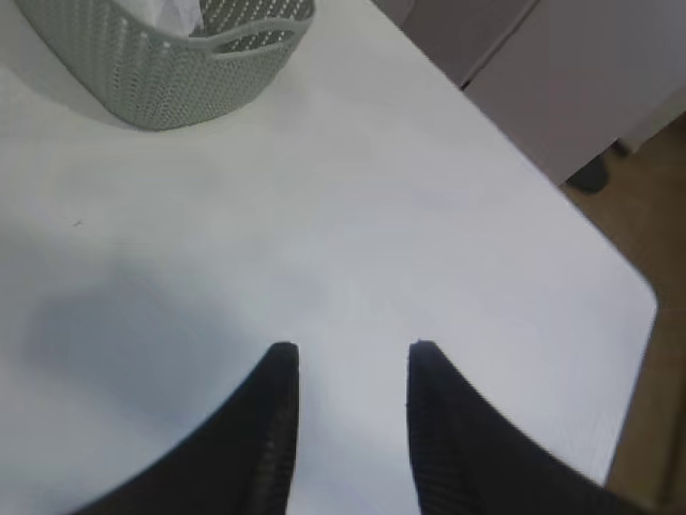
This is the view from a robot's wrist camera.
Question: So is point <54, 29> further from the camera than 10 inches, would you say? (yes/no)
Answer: Yes

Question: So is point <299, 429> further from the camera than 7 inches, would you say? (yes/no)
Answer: Yes

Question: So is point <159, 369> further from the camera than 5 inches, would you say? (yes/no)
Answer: Yes

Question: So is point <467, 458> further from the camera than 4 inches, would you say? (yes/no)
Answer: No

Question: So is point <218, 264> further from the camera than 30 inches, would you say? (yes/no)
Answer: No

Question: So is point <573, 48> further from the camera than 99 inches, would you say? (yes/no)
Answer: No

